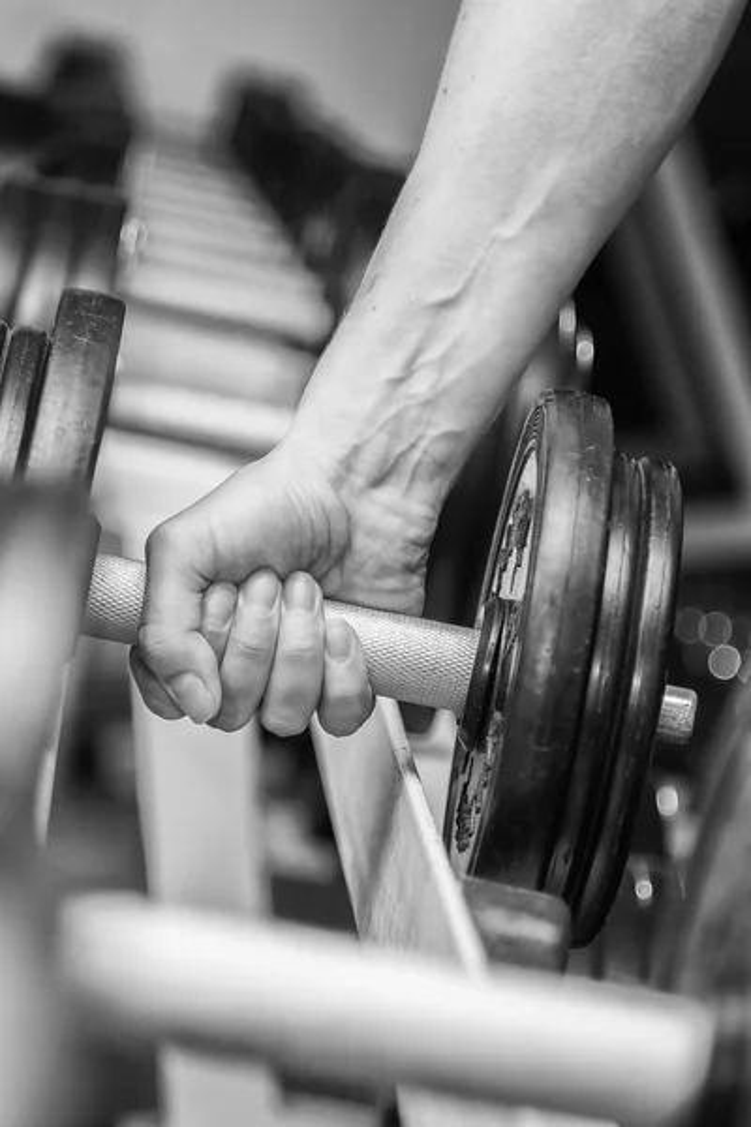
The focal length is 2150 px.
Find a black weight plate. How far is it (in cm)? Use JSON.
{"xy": [536, 643], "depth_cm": 77.2}
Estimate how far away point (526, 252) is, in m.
0.908
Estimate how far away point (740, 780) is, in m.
0.755
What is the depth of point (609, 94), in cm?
89.5
